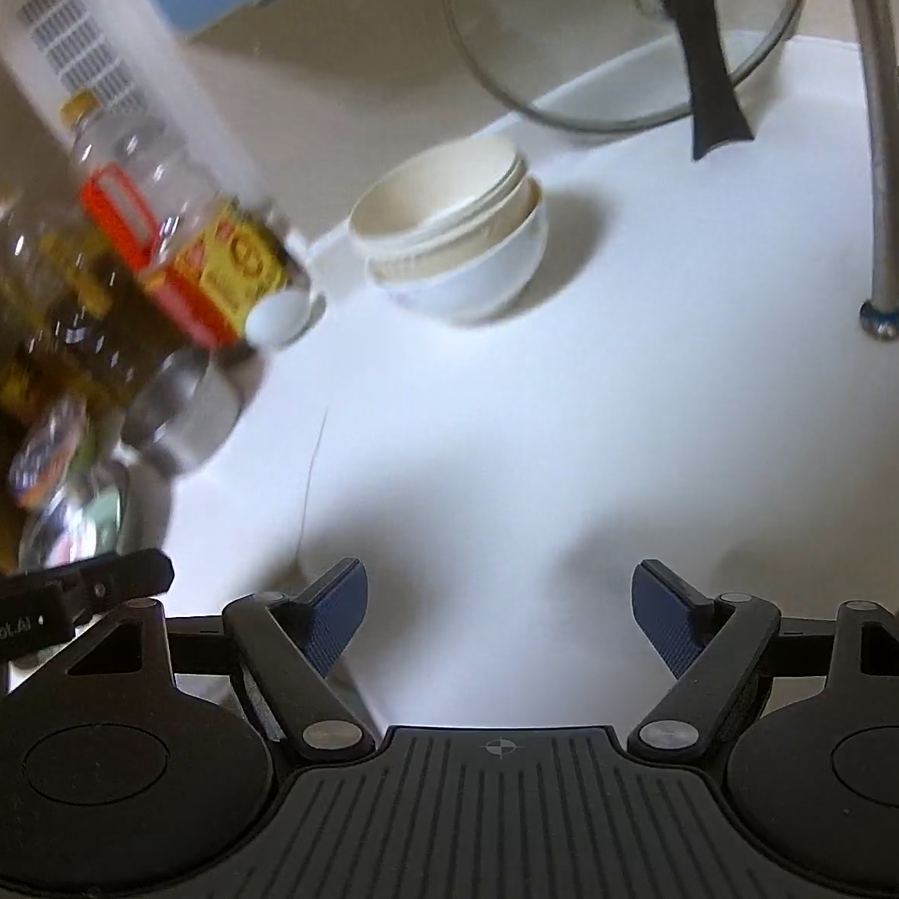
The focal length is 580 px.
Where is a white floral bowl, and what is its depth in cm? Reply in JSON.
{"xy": [456, 238], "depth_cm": 30.3}
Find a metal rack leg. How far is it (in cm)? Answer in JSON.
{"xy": [881, 131], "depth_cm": 17.8}
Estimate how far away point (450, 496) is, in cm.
30.2
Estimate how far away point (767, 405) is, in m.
0.260
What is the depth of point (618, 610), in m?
0.229
